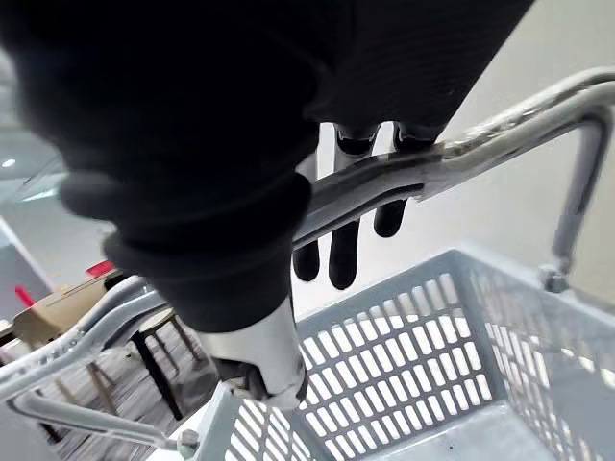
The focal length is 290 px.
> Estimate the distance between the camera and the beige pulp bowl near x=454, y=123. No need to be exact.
I can't answer that: there isn't a beige pulp bowl in the photo.
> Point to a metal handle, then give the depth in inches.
x=479, y=144, 4 inches
